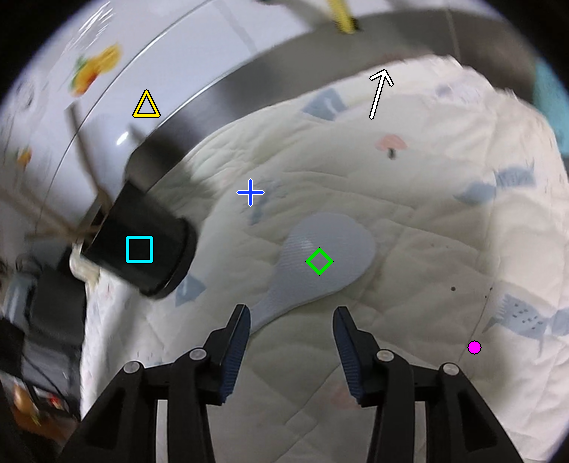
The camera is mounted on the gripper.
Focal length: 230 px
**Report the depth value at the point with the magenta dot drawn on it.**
3.2 in

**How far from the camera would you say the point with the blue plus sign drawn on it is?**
9.8 in

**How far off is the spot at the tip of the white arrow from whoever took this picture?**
8.6 in

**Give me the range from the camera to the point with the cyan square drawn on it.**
7.7 in

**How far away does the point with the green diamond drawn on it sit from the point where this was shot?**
6.5 in

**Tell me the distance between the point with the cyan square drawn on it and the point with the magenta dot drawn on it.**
10.9 in

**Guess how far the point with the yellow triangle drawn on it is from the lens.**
9.6 in

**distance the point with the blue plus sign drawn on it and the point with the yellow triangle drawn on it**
8.3 in

